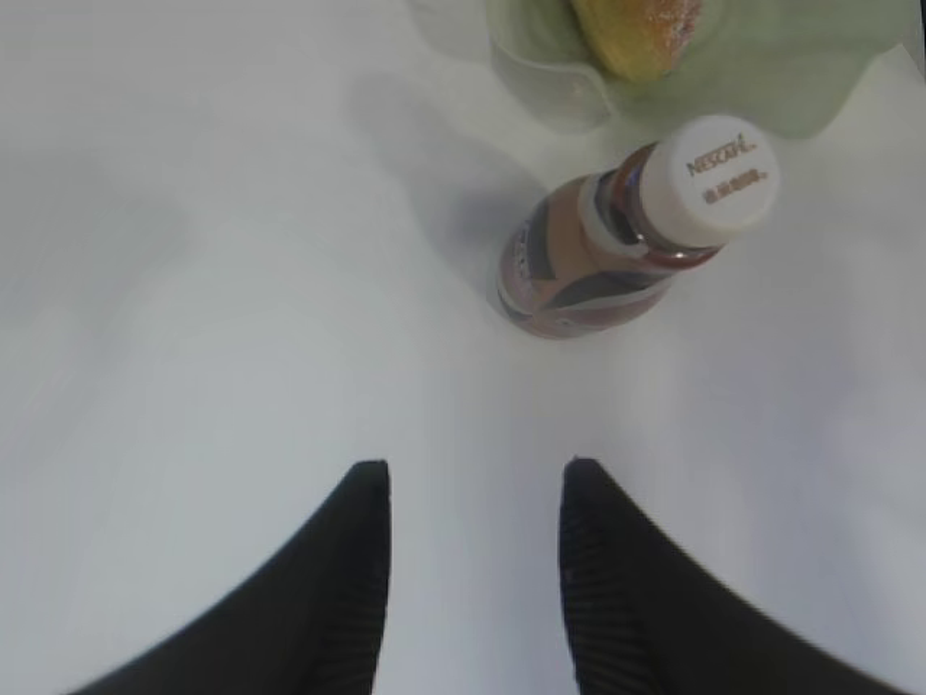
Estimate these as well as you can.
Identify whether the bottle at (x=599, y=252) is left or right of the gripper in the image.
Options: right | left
right
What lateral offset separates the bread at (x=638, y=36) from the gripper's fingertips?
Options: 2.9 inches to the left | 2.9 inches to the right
2.9 inches to the right
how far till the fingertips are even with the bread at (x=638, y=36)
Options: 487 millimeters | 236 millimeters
236 millimeters
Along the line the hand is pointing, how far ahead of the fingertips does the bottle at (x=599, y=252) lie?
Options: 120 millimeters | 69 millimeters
120 millimeters
